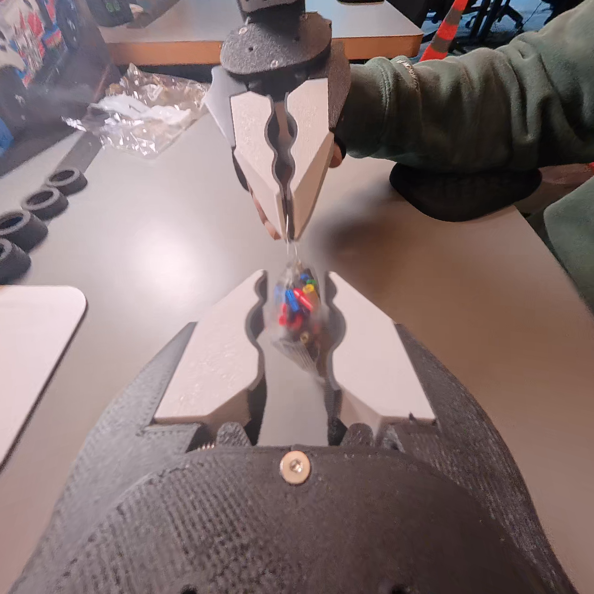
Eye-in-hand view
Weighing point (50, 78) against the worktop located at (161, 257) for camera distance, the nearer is the worktop located at (161, 257).
